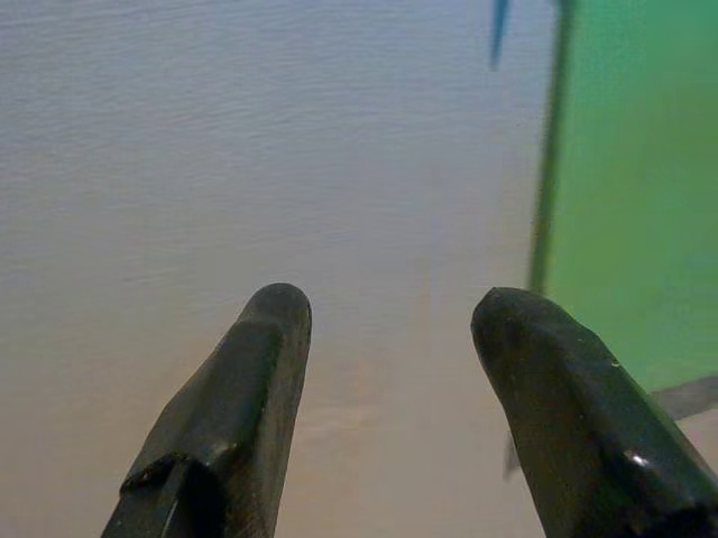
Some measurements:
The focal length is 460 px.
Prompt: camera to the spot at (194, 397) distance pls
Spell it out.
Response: six centimetres

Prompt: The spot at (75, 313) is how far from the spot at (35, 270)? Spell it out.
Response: three centimetres

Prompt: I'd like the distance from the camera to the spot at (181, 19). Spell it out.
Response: twenty centimetres

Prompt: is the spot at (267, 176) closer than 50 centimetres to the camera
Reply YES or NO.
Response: YES

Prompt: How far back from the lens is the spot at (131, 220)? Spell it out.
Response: twenty-two centimetres

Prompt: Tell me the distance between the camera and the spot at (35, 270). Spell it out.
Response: twenty-two centimetres

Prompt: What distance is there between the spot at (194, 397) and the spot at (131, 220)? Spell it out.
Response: eighteen centimetres

